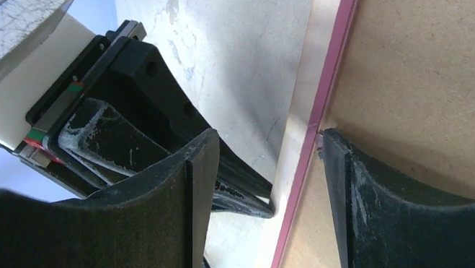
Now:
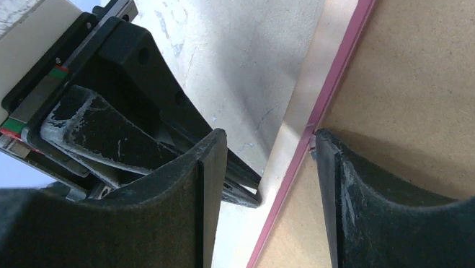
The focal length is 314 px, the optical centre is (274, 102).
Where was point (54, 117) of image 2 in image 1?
[70, 126]
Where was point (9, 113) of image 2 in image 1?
[32, 125]
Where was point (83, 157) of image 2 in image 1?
[98, 166]
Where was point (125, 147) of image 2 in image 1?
[137, 156]
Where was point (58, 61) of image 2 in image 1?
[74, 78]
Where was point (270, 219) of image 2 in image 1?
[285, 229]
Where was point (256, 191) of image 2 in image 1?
[269, 200]
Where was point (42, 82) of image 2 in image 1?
[58, 97]
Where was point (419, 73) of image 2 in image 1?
[407, 59]
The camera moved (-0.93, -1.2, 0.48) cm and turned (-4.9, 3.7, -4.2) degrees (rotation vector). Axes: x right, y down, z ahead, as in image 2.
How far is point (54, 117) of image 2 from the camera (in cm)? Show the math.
Match in image 1: (70, 126)
Lens distortion: small
Without the rotation = (70, 126) rotated by (4.9, -3.7, 4.2) degrees = (40, 83)
Parallax in y = 83 - 117 = -34 px
Pixels from centre = 83 - 102 = -19 px
Depth = (focal length * move down - pixels from centre * move ahead) / parallax = (314 * (-1.2) - (-19) * 0.48) / (-34) = (-376.8 - (-9.12)) / (-34) = -367.68 / (-34) = 10.8 cm
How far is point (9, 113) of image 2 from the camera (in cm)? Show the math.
Match in image 1: (32, 125)
Lens distortion: small
Without the rotation = (32, 125) rotated by (4.9, -3.7, 4.2) degrees = (-2, 79)
Parallax in y = 79 - 113 = -34 px
Pixels from centre = 79 - 102 = -23 px
Depth = (focal length * move down - pixels from centre * move ahead) / parallax = (314 * (-1.2) - (-23) * 0.48) / (-34) = (-376.8 - (-11.04)) / (-34) = -365.76 / (-34) = 10.8 cm
